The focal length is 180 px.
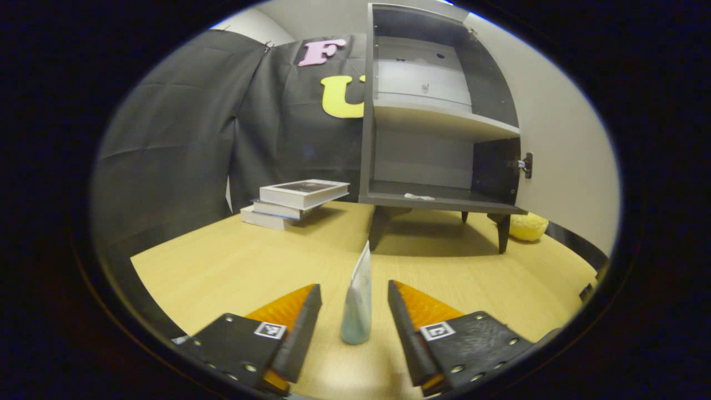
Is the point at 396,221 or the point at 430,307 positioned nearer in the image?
the point at 430,307

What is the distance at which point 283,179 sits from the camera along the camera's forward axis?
0.85 m

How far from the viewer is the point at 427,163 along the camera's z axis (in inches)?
22.36

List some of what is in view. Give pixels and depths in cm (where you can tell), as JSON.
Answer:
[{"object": "small white scrap", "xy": [412, 196], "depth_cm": 34.5}, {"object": "tube", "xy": [359, 303]}, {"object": "cabinet", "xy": [439, 122], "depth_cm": 34.6}, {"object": "table", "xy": [222, 261], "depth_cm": 27.2}]

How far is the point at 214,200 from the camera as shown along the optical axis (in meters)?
0.69

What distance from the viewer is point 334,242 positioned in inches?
16.75

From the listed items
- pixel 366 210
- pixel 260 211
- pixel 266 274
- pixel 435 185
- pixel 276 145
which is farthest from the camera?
pixel 276 145

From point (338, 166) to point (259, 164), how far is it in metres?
0.43

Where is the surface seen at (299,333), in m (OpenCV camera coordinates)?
(-0.030, 0.081, 0.068)

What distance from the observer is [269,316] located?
8.0cm

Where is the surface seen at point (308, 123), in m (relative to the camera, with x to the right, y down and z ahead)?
(-0.229, -0.457, 0.791)

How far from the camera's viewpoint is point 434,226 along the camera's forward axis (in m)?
0.54

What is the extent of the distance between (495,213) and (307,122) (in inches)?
34.86

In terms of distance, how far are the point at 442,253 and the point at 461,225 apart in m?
0.26

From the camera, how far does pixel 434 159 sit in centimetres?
56.2

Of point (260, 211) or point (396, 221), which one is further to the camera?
point (396, 221)

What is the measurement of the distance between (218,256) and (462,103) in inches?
37.30

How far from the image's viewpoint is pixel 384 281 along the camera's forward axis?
0.910 feet
